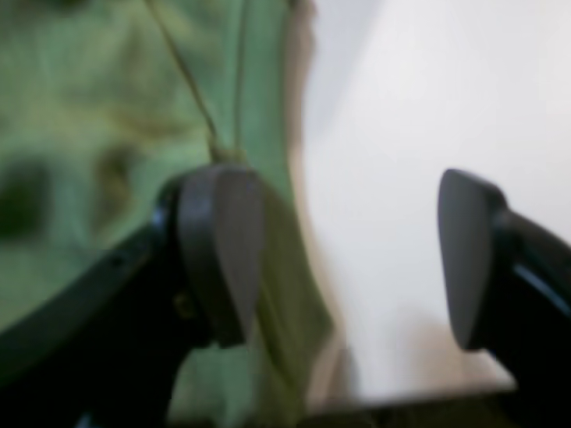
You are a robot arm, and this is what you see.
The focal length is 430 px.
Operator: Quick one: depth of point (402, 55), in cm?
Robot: 19.0 centimeters
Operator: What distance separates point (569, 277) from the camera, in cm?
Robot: 6.5 centimeters
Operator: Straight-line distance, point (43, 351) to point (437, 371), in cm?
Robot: 14.7 centimeters
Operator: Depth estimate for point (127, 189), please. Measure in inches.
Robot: 6.7 inches
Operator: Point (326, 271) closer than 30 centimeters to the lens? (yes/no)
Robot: yes
